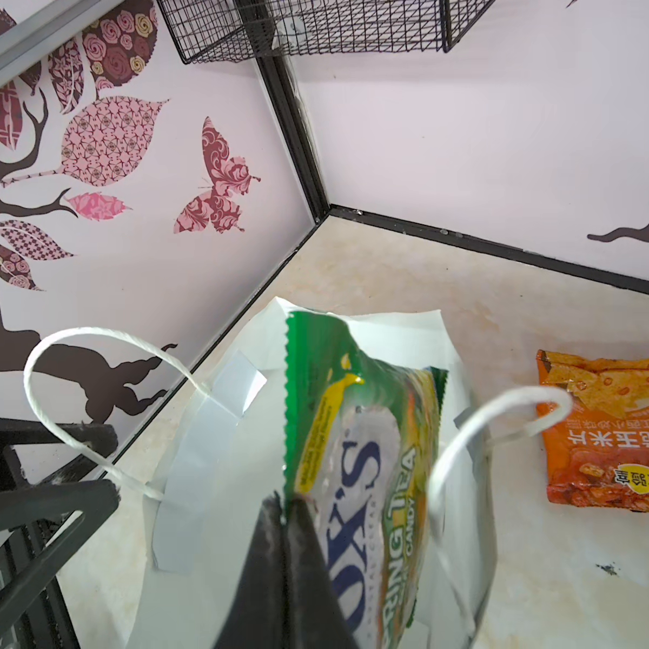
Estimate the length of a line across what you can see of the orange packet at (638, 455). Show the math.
True size ≈ 13.6 cm
Edge pixels: (636, 510), (643, 359)
Size in pixels = √((643 - 636)² + (510 - 359)²) = 151 px
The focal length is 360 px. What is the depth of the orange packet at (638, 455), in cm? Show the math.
Distance = focal length × true size / size in pixels = 360 × 13.6 / 151 = 32.4 cm
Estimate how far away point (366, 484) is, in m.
0.101
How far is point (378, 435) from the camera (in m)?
0.103
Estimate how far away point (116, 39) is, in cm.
45.5
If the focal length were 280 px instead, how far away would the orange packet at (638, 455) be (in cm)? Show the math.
Distance = focal length × true size / size in pixels = 280 × 13.6 / 151 = 25.2 cm
